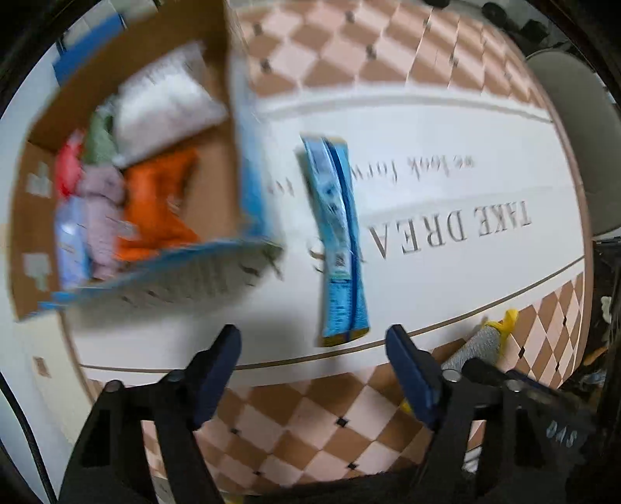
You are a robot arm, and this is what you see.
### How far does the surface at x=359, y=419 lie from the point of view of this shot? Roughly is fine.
0.21 metres

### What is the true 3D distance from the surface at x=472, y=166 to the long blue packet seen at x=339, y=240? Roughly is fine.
0.18 metres

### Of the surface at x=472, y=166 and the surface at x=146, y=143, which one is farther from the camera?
The surface at x=472, y=166

